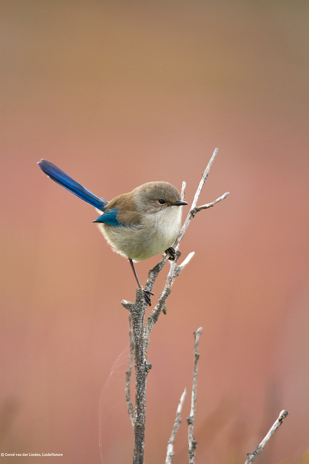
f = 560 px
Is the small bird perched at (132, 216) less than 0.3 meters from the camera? no
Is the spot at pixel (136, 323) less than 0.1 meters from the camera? no
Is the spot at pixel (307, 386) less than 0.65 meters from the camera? yes
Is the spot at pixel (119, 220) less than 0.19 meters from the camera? no
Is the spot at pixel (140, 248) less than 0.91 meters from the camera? yes
